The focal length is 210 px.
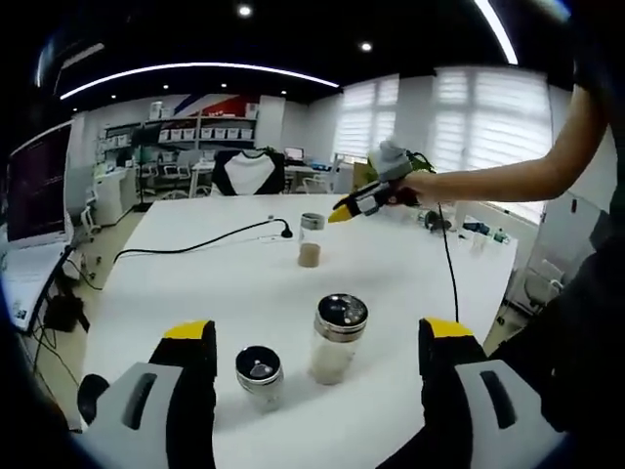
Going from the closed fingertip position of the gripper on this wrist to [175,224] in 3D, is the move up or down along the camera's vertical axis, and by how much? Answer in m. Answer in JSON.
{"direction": "up", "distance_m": 0.079}

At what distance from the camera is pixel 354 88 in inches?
132.59

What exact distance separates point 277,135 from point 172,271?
197.29 inches

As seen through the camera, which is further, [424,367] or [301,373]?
[301,373]

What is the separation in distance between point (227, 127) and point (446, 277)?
5.063 m

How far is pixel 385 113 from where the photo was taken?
2832 mm

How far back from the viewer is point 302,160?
11.013 feet

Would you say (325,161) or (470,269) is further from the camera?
(325,161)

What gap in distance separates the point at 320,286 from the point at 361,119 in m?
3.711

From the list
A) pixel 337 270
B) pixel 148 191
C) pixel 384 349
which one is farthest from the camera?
pixel 148 191

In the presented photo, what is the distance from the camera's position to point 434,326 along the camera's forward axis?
0.090m

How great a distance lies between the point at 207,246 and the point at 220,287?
0.191 metres

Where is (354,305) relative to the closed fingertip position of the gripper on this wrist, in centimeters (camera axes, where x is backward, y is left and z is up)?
(-7.9, -3.9, -2.6)

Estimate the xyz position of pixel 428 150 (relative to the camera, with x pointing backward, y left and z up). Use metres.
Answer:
(-2.303, -1.448, 1.080)

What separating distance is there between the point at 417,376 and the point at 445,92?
119.36 inches

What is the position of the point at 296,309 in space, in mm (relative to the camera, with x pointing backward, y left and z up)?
(-351, 41, -138)

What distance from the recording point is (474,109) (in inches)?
62.75

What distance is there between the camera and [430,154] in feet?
7.491

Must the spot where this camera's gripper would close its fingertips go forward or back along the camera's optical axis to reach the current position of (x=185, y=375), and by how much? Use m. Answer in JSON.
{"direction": "back", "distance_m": 0.074}

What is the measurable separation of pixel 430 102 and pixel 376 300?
9.598 ft

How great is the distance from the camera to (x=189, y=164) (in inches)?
133.99

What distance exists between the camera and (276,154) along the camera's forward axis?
1.221 meters

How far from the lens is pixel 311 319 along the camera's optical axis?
1.090 ft

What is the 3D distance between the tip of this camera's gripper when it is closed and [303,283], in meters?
0.309

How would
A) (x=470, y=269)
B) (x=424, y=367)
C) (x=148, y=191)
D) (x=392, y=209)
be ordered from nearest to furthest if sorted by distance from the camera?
(x=424, y=367) < (x=470, y=269) < (x=392, y=209) < (x=148, y=191)

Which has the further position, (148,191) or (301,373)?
(148,191)

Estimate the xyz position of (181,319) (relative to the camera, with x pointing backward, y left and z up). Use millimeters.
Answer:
(-263, 231, -146)
